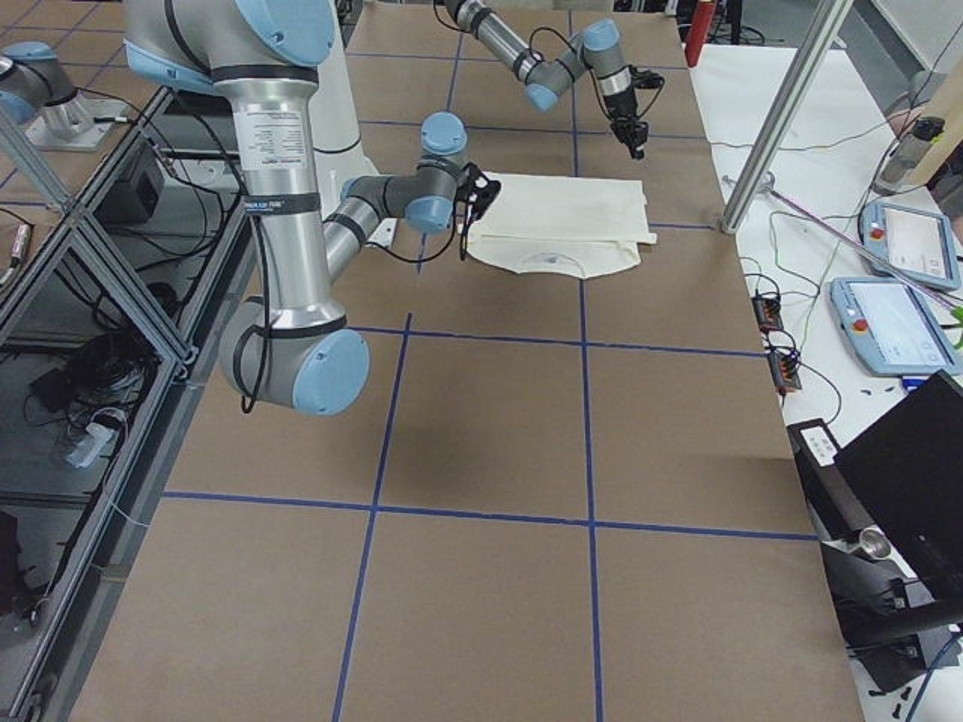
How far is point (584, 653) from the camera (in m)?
0.888
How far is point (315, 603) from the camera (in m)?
0.929
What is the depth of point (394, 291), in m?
1.326
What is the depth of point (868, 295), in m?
1.429
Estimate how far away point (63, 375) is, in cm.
202.6
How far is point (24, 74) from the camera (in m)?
1.493
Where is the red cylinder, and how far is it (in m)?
(701, 23), 1.990 m
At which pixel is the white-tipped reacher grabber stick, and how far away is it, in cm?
(813, 217), 158.5 cm
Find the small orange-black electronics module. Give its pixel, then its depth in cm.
(766, 310), 138.4 cm
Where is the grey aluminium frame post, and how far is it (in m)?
(825, 26), 1.021 m
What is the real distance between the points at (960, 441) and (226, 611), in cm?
114.2
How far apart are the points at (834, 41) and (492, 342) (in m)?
0.859
